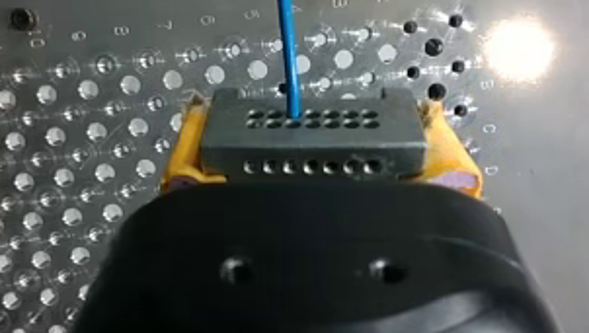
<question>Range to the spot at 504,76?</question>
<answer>approximately 26.6 cm</answer>
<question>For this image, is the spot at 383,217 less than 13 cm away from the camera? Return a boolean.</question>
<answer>true</answer>
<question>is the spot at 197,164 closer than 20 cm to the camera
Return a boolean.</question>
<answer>true</answer>
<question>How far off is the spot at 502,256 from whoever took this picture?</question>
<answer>approximately 7.9 cm</answer>
